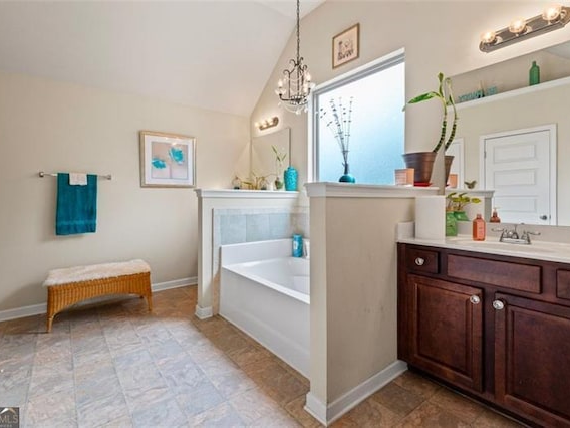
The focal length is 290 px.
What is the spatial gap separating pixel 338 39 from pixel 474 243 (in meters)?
2.38

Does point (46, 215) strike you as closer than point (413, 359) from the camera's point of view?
No

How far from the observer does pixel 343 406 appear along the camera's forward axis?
5.20ft

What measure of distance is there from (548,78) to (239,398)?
8.32 feet

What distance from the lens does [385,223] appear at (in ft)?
6.02

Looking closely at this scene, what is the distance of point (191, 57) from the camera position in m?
3.41

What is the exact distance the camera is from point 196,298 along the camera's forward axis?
3375 mm

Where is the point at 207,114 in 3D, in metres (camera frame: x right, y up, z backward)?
(-1.06, 1.36, -3.99)

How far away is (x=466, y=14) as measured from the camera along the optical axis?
2.08 meters

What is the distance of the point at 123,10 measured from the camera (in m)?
2.77

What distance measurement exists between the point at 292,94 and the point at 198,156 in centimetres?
151

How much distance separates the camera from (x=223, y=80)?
3775mm

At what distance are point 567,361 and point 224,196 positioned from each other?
8.36 feet

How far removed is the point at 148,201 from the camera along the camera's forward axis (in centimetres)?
356

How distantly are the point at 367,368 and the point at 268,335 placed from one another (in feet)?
2.64

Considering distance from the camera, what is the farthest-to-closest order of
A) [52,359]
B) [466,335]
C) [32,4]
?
[32,4]
[52,359]
[466,335]

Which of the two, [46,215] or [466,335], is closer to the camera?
[466,335]

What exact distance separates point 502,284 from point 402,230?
59 cm

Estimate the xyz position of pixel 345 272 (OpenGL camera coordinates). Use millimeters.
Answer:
(327, -318, -1603)

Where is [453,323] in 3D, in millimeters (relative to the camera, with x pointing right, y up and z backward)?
(942, -612, -1679)

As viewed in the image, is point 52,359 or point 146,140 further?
point 146,140

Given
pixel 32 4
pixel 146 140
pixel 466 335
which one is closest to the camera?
pixel 466 335

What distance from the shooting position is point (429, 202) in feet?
6.16
